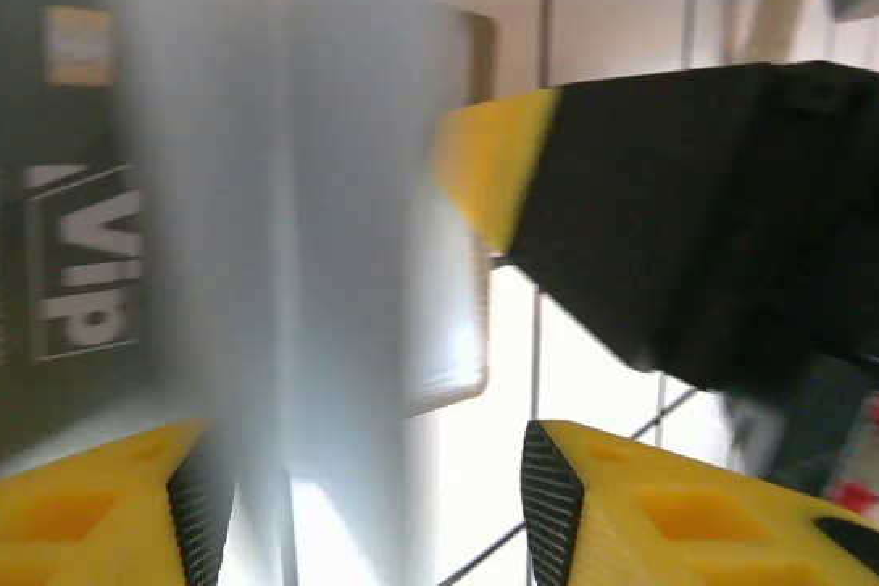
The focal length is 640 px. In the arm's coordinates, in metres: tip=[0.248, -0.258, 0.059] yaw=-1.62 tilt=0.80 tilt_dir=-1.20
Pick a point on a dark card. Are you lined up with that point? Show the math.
Dark card: pixel (31, 259)
Going straight down, the gripper lands at: (232, 366)
Gap right in the picture ≈ -0.033 m
Gap up in the picture ≈ 0.027 m
Picture right, in the arm's axes = (cos(yaw), sin(yaw)) = (cos(-1.62), sin(-1.62)) = (-0.049, -0.999)
Picture up, in the arm's axes = (-sin(yaw), cos(yaw)) = (0.999, -0.049)
Move = gap right · picture right + gap up · picture up = -0.033 · (-0.049, -0.999) + 0.027 · (0.999, -0.049) = (0.029, 0.032) m
Target = tip + move = (0.248, -0.258) + (0.029, 0.032) = (0.277, -0.226) m
Length of the move = √(0.029² + 0.032²) = 0.043 m
Lined up (within 0.02 m)? 0.043 ≥ 0.02, so no
